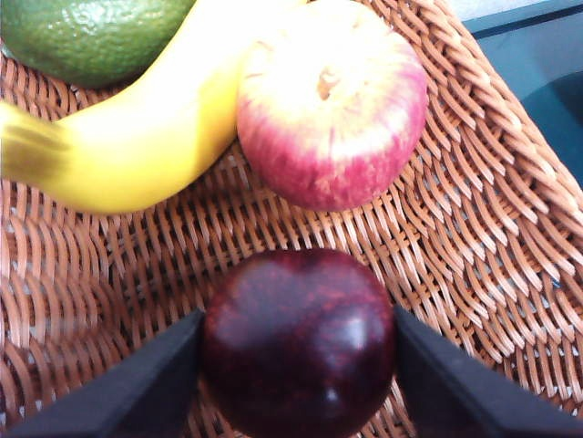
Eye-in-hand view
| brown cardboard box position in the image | Not in this picture. |
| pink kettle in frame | No. |
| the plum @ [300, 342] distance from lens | 10.0 cm. |
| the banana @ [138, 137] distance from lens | 13.3 cm. |
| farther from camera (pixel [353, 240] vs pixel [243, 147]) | Pixel [353, 240]. |
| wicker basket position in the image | [474, 229] |
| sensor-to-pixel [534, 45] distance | 24.3 cm. |
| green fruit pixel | [92, 37] |
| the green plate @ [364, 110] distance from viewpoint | Can't see any green plate. |
